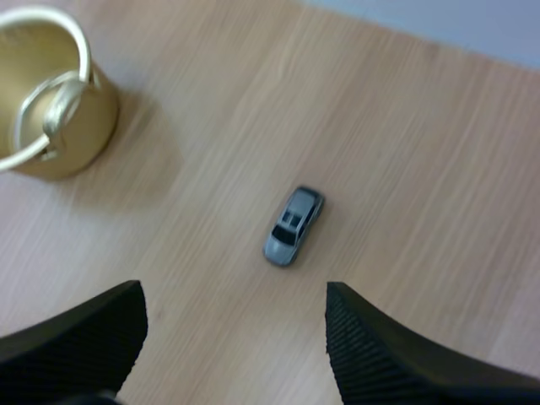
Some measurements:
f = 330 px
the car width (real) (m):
0.026
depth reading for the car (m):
0.249
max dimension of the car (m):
0.065
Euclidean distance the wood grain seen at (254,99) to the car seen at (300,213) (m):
0.127
